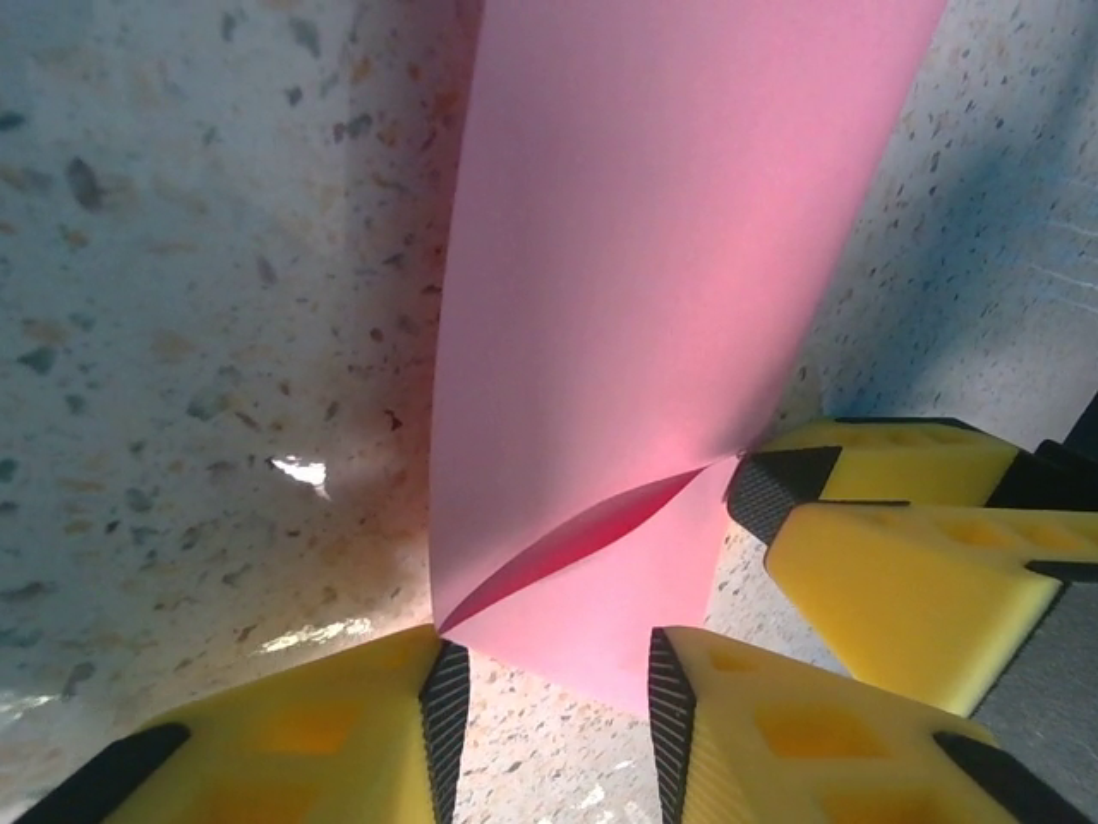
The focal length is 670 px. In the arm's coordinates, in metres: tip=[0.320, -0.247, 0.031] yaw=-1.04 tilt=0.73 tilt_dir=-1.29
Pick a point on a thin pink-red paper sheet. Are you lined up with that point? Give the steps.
Thin pink-red paper sheet: at (669, 158)
Going straight down, the gripper lands at: (483, 579)
Offset right in the image ≈ 0.035 m
Offset up in the image ≈ 0.057 m
Image right, in the arm's axes = (cos(yaw), sin(yaw)) = (cos(-1.04), sin(-1.04)) = (0.506, -0.862)
Image up, in the arm's axes = (-sin(yaw), cos(yaw)) = (0.862, 0.506)
Move = offset right * image right + offset up * image up = 0.035 * (0.506, -0.862) + 0.057 * (0.862, 0.506) = (0.067, -0.001) m
Goal = tip + move = (0.320, -0.247) + (0.067, -0.001) = (0.387, -0.248) m
Length of the move = sqrt(0.067^2 + (-0.001)^2) = 0.067 m
Lined up (within 0.02 m)? 0.067 >= 0.02, so no
